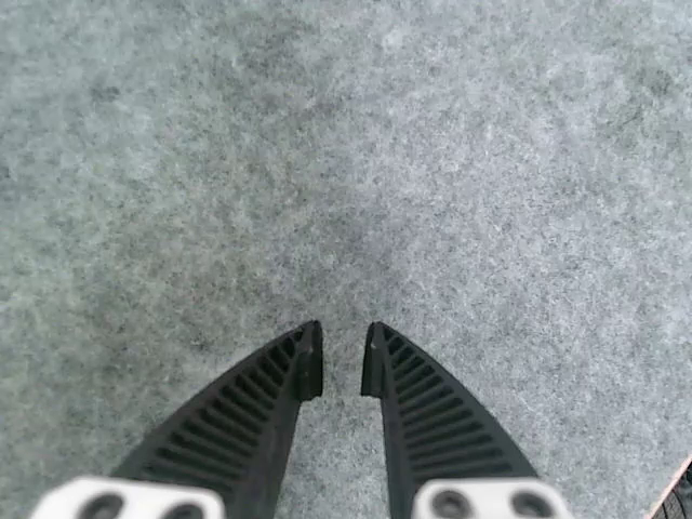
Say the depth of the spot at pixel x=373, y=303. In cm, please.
Roughly 15 centimetres from the viewpoint.
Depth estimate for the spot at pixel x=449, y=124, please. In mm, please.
Looks like 168 millimetres.
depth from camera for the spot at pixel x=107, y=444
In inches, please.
Roughly 5 inches.
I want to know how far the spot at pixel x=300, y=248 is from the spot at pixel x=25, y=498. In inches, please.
About 4 inches, straight-line.
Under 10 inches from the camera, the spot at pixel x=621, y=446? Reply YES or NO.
YES.
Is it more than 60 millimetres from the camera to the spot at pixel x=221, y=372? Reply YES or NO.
YES.
